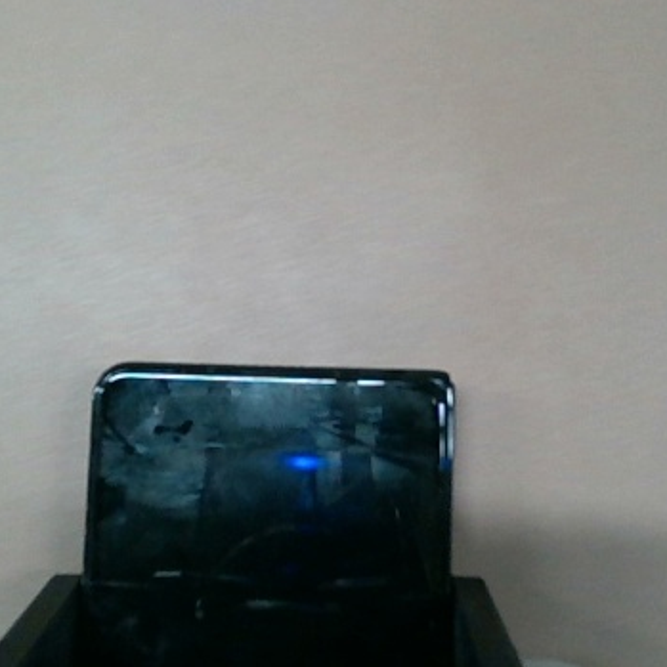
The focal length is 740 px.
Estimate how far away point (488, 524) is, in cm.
15.8
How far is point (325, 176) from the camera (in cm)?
16.8
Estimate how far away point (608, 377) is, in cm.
16.2
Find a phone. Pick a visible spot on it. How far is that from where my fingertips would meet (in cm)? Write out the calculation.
Where the fingertips would meet: at (273, 606), depth ≈ 16.4 cm
Phone: at (268, 581), depth ≈ 14.1 cm
Forward = object depth - fingertip depth = 14.1 - 16.4 = -2.3 cm
Right of the fingertips ≈ 0.1 cm
Down from the fingertips ≈ -1.3 cm
Straight-line distance = √(forward² + right² + down²) = √((-2.3)² + 0.1² + (-1.3)²) = 2.6 cm
